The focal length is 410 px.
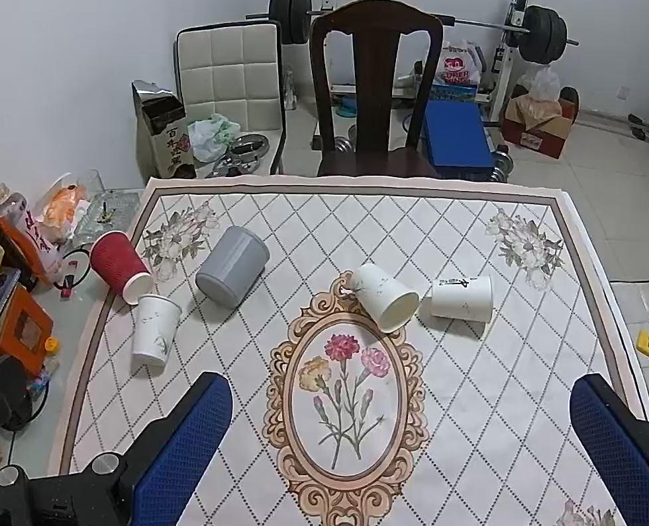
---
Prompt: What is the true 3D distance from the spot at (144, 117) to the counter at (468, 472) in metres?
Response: Around 1.233 metres

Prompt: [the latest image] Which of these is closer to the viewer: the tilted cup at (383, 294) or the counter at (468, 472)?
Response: The counter

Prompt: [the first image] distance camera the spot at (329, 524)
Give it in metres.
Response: Around 0.421 metres

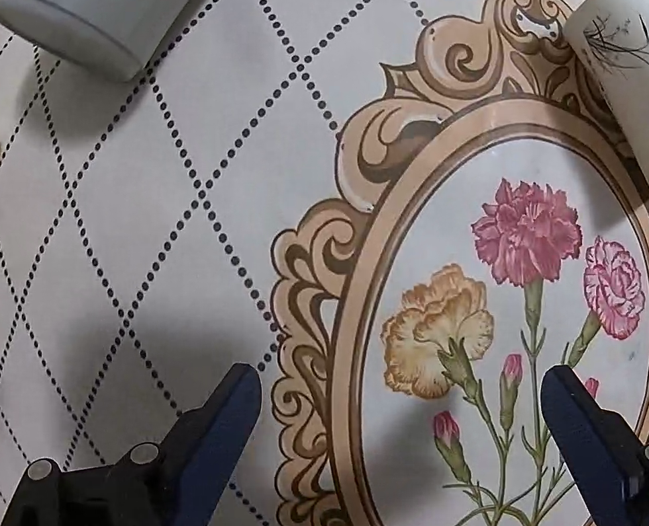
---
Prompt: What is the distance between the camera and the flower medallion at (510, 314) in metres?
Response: Around 0.151 metres

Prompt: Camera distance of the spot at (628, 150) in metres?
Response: Around 0.147 metres

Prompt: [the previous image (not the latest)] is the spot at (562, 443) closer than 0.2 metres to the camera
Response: No

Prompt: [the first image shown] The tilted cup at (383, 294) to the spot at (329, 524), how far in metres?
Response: Around 0.314 metres

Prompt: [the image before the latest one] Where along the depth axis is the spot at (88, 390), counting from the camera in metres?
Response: Around 0.545 metres

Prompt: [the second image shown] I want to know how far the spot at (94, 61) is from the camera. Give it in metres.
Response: Around 0.127 metres

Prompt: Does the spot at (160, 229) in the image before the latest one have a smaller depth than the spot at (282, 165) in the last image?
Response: No

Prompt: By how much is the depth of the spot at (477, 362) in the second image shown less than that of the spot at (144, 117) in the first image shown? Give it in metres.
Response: 0.972 metres

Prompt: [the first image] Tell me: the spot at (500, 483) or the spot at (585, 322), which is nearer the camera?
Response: The spot at (500, 483)

